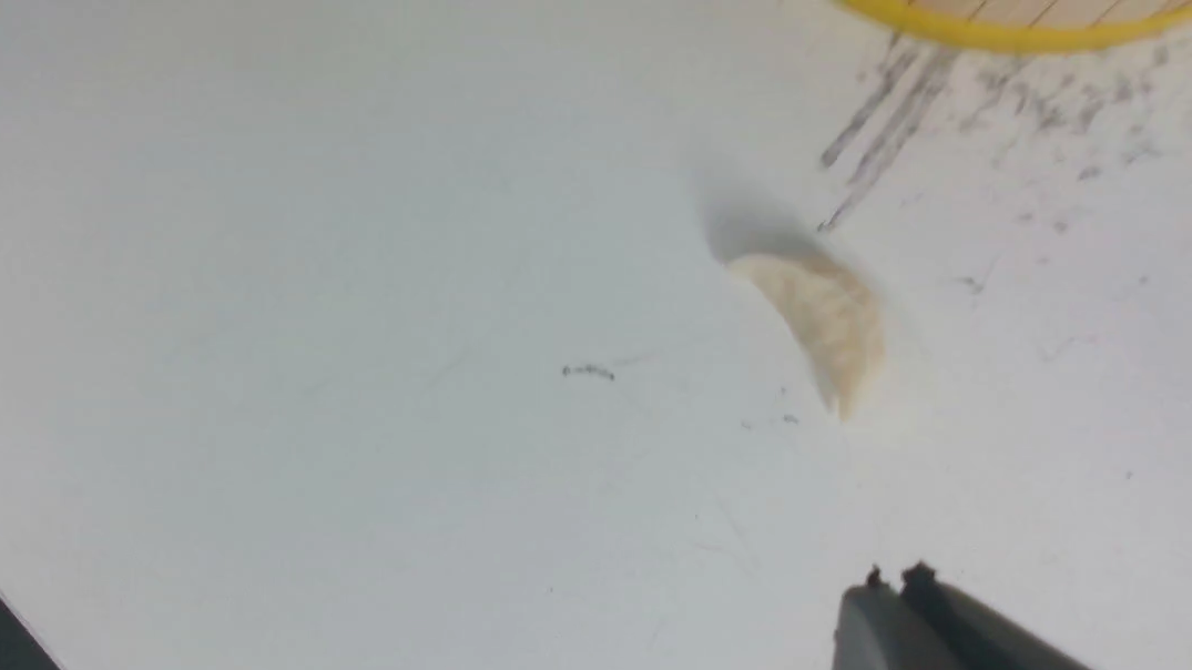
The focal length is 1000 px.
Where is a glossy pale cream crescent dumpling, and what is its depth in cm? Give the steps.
Position in the image: (829, 308)
Edge pixels: (795, 336), (865, 285)
Apparent span = sqrt((865 - 795)**2 + (336 - 285)**2) = 87 px
Real span ~ 2.5 cm
Distance from the camera = focal length * real span / apparent span = 1000 * 2.5 / 87 = 28.7 cm
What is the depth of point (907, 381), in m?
0.31
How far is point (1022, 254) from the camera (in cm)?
31.4
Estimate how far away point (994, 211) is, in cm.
31.6
